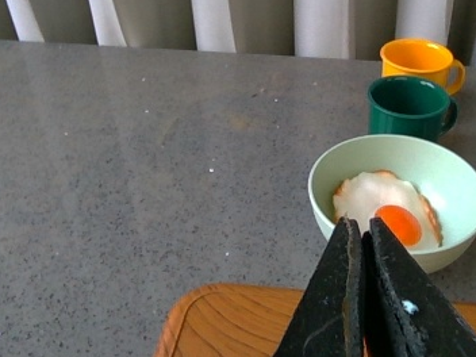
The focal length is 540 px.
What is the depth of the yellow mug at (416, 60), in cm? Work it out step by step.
Physical size ≈ 9.5 cm
Endpoints: (380, 51), (464, 73)
Size in pixels = √((464 − 380)² + (73 − 51)²) = 87 px
Distance from the camera = focal length × physical size ÷ size in pixels = 540 × 9.5 ÷ 87 = 59.0 cm
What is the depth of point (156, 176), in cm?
49.3
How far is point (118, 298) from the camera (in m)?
0.377
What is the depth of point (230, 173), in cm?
49.8
